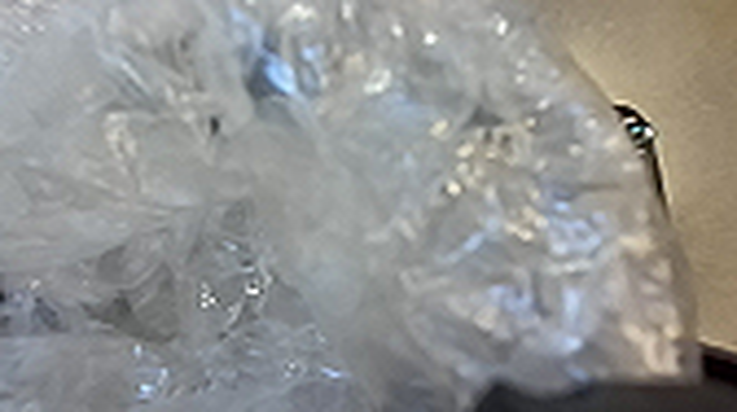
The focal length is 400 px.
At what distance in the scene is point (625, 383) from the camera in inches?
2.62

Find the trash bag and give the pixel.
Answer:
(331,221)
